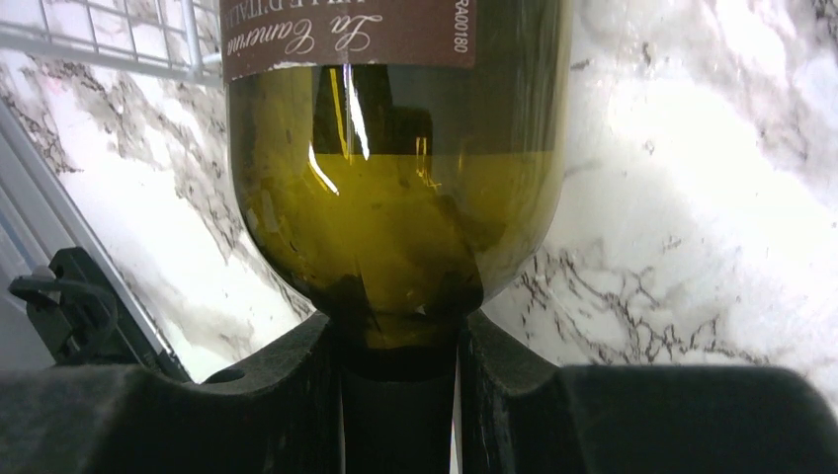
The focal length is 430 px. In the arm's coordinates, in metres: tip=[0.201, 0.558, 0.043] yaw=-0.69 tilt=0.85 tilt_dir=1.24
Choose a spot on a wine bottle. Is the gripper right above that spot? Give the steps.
Wine bottle: at (395, 197)
Going straight down, the gripper lands at: (431, 281)
Error right in the picture ≈ 0.024 m (as if seen from straight overhead; perspective puts the point's pixel left of the landing spot)
Error up in the picture ≈ 0.033 m
Picture right, in the arm's axes = (cos(yaw), sin(yaw)) = (cos(-0.69), sin(-0.69)) = (0.771, -0.637)
Picture up, in the arm's axes = (-sin(yaw), cos(yaw)) = (0.637, 0.771)
Move = error right * picture right + error up * picture up = 0.024 * (0.771, -0.637) + 0.033 * (0.637, 0.771) = (0.040, 0.010) m
Target = tip + move = (0.201, 0.558) + (0.040, 0.010) = (0.241, 0.568) m
Length of the move = sqrt(0.040^2 + 0.010^2) = 0.041 m
Lined up (within 0.02 m)? 0.041 >= 0.02, so no
